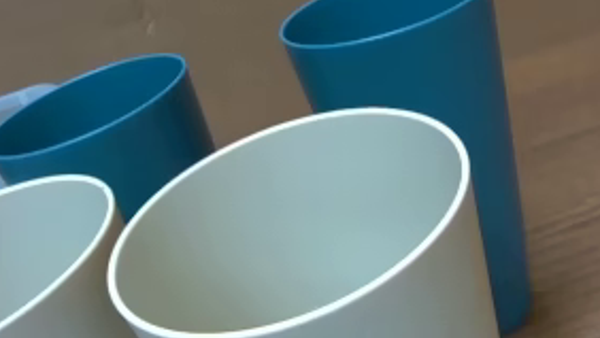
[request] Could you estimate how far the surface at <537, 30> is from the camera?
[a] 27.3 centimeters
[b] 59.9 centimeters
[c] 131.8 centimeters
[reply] b
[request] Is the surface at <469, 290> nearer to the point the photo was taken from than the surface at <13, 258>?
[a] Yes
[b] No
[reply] a
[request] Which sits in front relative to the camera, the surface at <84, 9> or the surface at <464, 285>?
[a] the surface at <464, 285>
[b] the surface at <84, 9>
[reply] a
